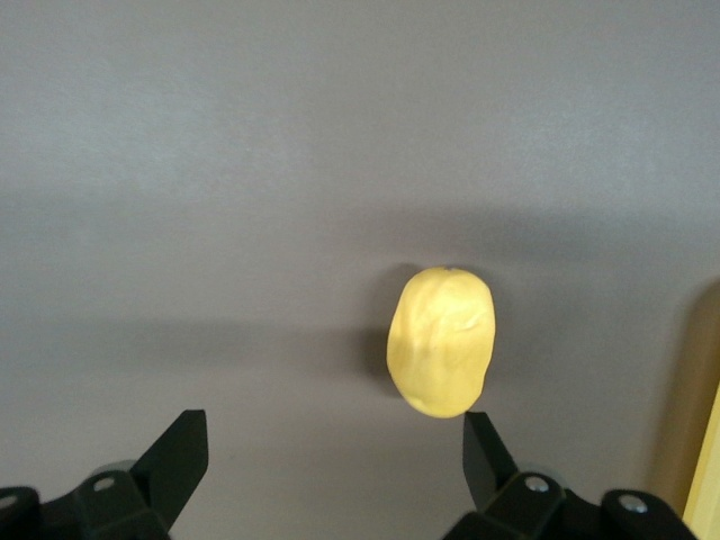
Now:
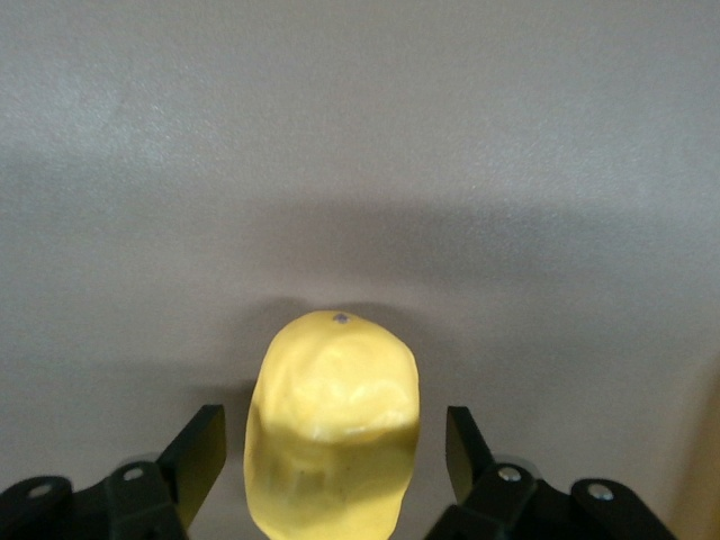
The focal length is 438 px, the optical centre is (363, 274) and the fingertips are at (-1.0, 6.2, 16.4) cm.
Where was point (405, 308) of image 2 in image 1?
[485, 269]
